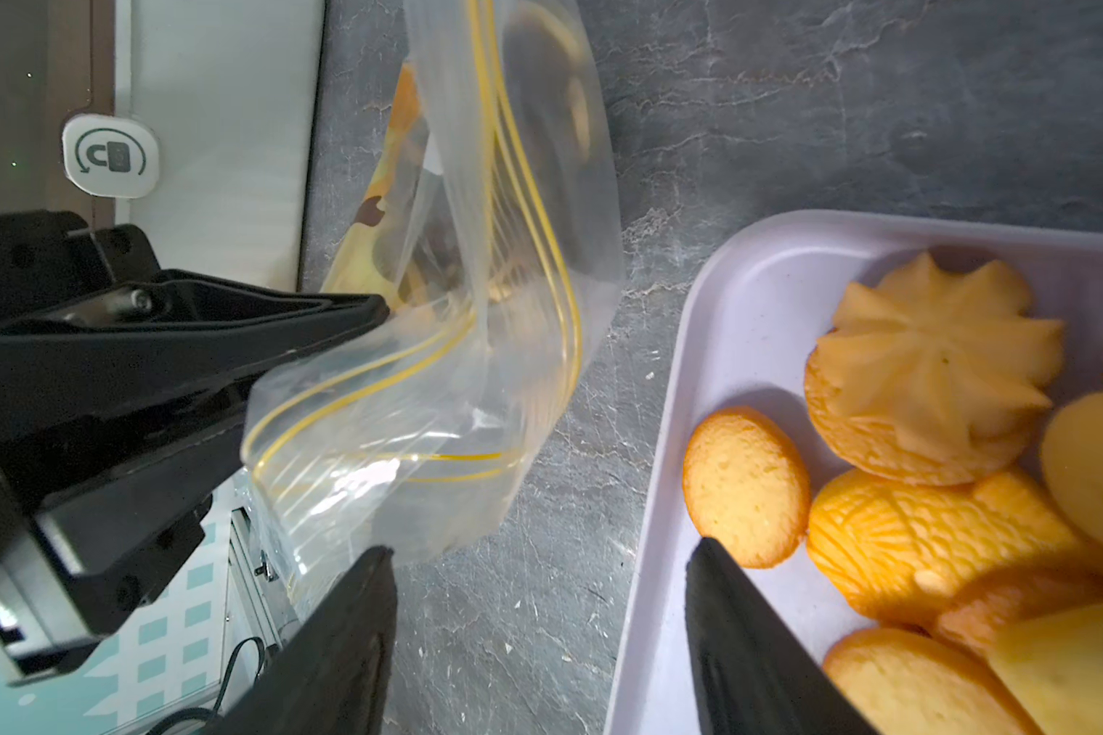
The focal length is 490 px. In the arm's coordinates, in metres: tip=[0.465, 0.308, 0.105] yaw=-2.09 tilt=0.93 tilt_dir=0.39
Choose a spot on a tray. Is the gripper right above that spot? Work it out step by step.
Tray: at (770, 286)
Going straight down, the gripper lands at: (716, 499)
Gap right in the image ≈ 0.013 m
Gap up in the image ≈ 0.060 m
Image right, in the arm's axes = (cos(yaw), sin(yaw)) = (cos(-2.09), sin(-2.09)) = (-0.496, -0.868)
Image up, in the arm's axes = (-sin(yaw), cos(yaw)) = (0.868, -0.496)
Move = gap right × image right + gap up × image up = 0.013 × (-0.496, -0.868) + 0.060 × (0.868, -0.496) = (0.046, -0.041) m
Target = tip + move = (0.465, 0.308) + (0.046, -0.041) = (0.511, 0.267) m
Distance to move = √(0.046² + (-0.041)²) = 0.062 m
Lined up (within 0.02 m)? 0.062 ≥ 0.02, so no
